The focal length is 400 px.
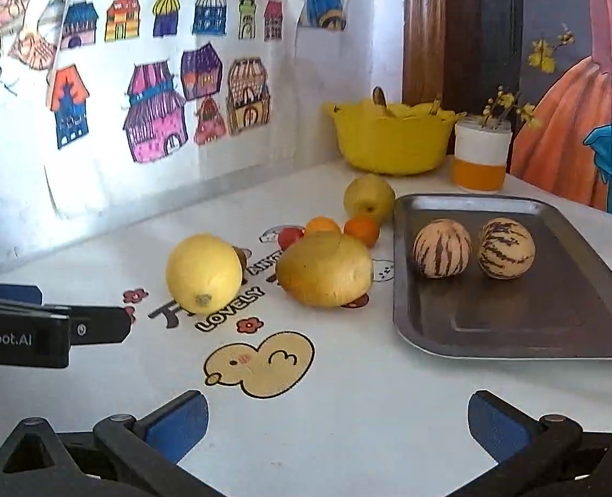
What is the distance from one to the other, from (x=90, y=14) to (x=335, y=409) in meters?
0.404

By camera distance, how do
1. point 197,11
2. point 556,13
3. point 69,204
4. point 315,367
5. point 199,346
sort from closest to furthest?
1. point 315,367
2. point 199,346
3. point 69,204
4. point 197,11
5. point 556,13

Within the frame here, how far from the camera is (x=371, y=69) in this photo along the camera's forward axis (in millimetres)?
704

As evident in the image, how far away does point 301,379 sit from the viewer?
22.2cm

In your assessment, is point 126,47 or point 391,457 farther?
point 126,47

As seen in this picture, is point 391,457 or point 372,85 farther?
point 372,85

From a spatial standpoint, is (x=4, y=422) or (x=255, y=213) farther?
(x=255, y=213)

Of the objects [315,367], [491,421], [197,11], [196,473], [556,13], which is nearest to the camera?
[491,421]

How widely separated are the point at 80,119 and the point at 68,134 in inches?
0.73

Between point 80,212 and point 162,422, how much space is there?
1.102ft

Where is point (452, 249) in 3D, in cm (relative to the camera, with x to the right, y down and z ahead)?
(11.4, -0.1, 30.1)

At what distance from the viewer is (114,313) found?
0.595 feet

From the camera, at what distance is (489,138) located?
485mm

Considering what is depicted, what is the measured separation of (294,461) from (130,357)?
0.434 feet

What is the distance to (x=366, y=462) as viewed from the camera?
16.9 centimetres

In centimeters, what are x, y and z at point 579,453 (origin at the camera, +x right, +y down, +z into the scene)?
(5.6, 4.1, 6.1)

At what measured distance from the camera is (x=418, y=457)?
168 millimetres

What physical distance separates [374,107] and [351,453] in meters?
0.482

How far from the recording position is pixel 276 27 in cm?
50.3

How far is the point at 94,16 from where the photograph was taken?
307 millimetres

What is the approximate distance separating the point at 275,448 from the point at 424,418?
0.259ft

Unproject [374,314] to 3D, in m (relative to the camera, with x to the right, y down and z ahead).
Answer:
(0.048, 0.046, 0.277)

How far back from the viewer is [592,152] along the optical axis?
0.671 metres
